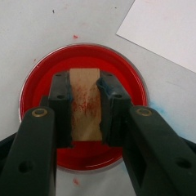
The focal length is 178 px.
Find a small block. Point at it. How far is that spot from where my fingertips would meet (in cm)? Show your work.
Where the fingertips would meet: pixel (81, 90), depth ~ 10.8 cm
Small block: pixel (85, 105), depth ~ 10.0 cm
Forward = object depth - fingertip depth = 10.0 - 10.8 = -0.8 cm
Right of the fingertips ~ 0.2 cm
Down from the fingertips ~ 0.8 cm
Total distance = sqrt(forward**2 + right**2 + down**2) = sqrt((-0.8)**2 + 0.2**2 + 0.8**2) = 1.1 cm
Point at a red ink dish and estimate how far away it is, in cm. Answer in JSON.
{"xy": [39, 82], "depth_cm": 11.3}
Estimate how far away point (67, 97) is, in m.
0.082
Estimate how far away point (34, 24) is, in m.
0.135
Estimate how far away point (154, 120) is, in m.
0.073
